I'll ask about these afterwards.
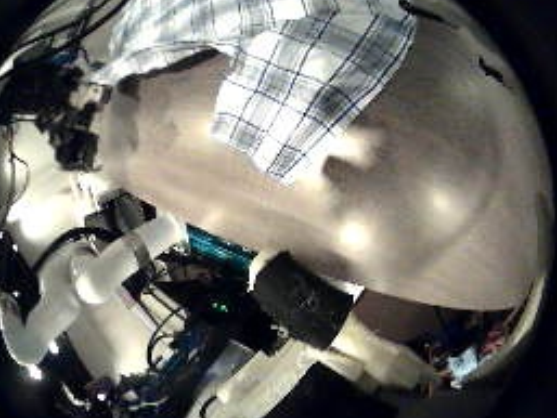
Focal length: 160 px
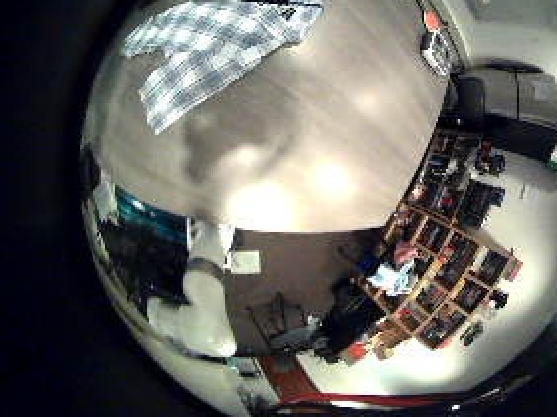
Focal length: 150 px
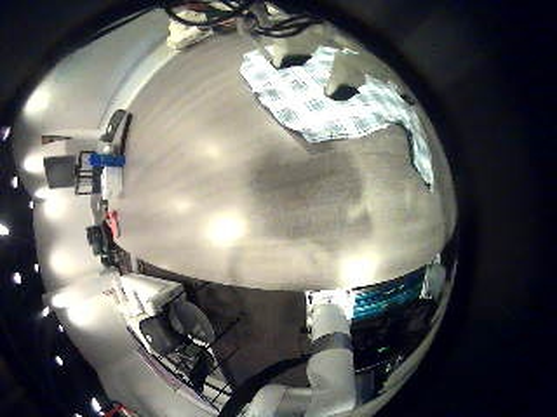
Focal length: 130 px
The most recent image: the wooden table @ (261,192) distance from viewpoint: 10 in
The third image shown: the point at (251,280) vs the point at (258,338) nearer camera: the point at (251,280)
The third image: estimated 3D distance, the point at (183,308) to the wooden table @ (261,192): 48 in
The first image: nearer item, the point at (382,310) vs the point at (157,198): the point at (157,198)
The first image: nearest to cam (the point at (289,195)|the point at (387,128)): the point at (387,128)
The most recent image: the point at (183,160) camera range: 13 in
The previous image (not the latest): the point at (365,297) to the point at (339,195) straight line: 79 in
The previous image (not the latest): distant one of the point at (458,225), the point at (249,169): the point at (458,225)
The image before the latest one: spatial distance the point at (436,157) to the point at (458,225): 38 in
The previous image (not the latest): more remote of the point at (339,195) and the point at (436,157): the point at (436,157)
